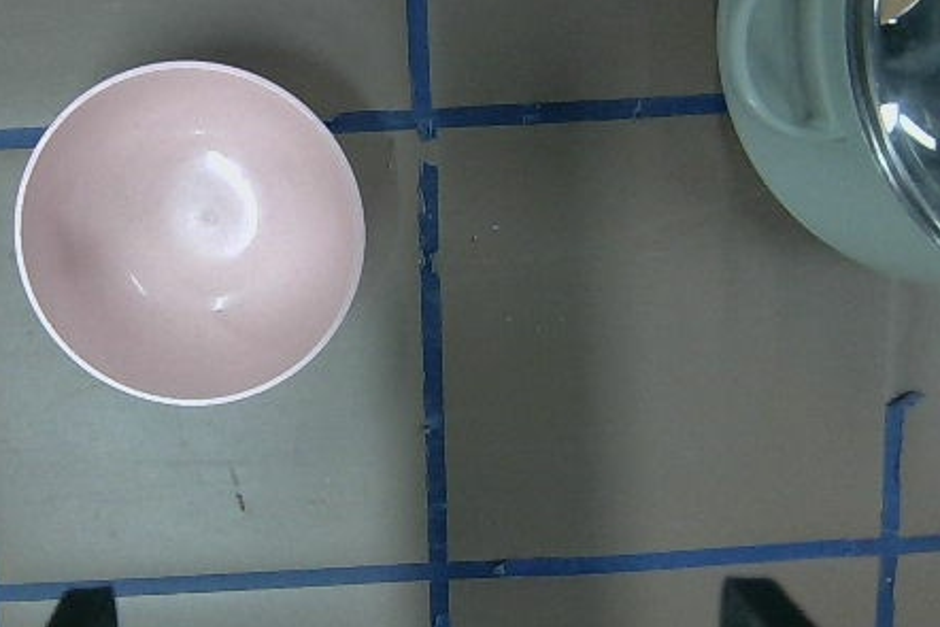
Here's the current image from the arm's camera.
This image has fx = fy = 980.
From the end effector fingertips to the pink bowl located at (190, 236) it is 0.338 m.
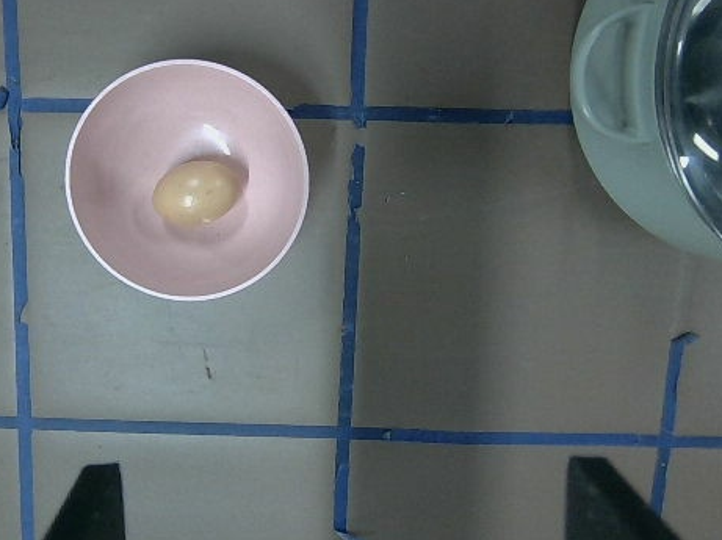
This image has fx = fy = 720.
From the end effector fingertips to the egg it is 0.325 m.
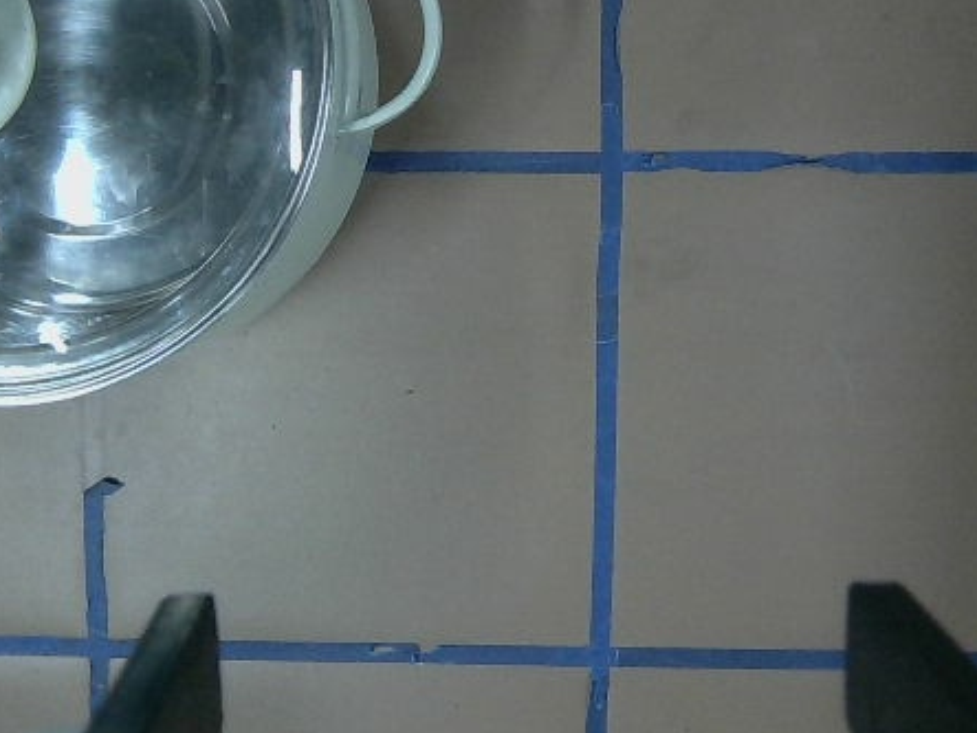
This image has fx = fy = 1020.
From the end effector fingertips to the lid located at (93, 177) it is 0.282 m.
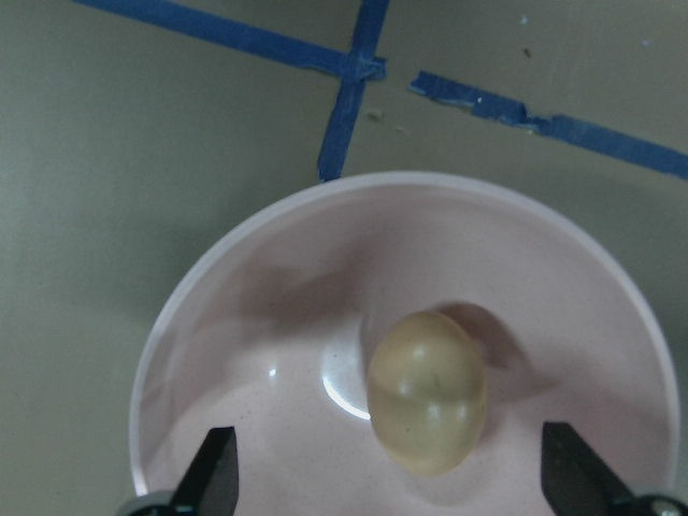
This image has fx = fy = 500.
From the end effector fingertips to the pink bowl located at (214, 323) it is 0.067 m.
